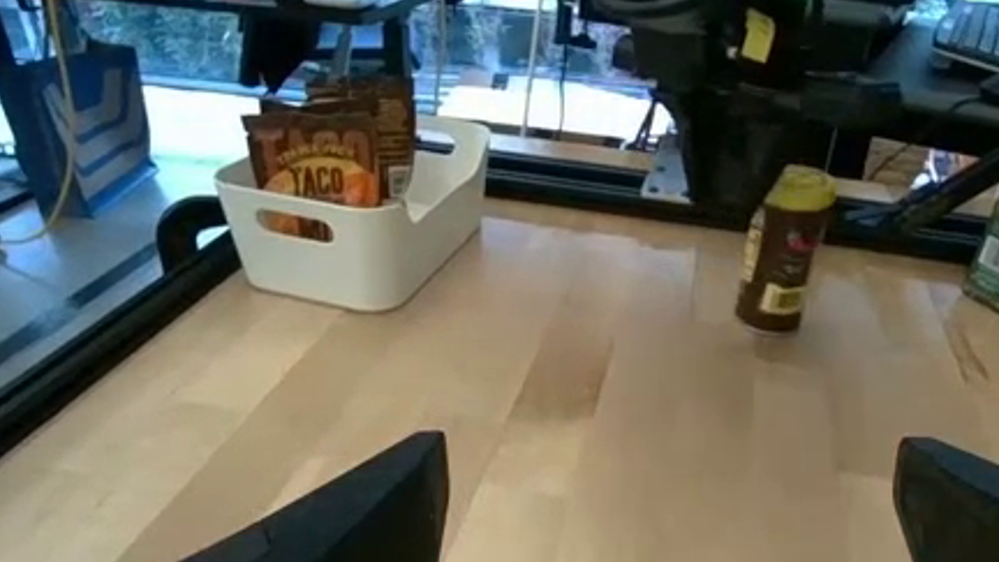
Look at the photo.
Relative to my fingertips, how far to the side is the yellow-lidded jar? Right: 11.9 cm.
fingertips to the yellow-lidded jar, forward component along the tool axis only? 38.4 cm.
